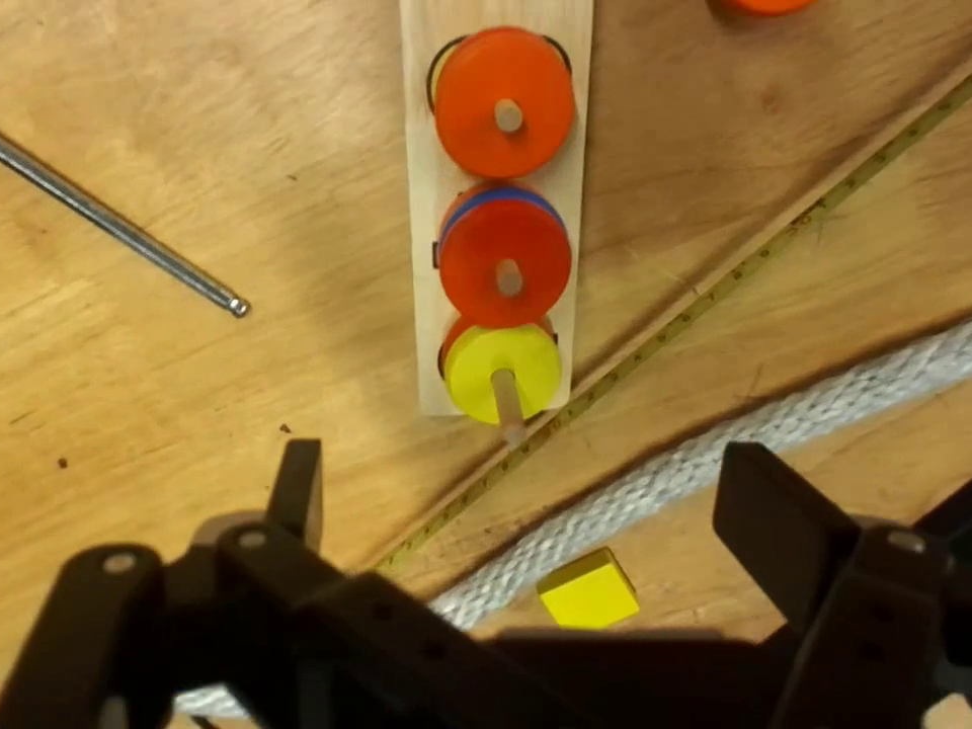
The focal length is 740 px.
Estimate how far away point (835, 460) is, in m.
0.279
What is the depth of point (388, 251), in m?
0.257
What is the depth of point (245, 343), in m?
0.274
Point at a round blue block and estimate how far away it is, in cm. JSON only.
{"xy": [505, 193], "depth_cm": 20.9}
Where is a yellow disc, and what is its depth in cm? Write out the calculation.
Pixel: (482, 379)
Edges: (443, 376), (561, 374)
Size in the image = √((561 - 443)² + (376 - 374)²) = 118 px
Physical size ≈ 3.6 cm
Distance from the camera = focal length · physical size / size in the image = 740 · 3.6 / 118 = 22.6 cm
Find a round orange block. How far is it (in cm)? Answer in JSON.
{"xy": [505, 265], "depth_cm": 20.4}
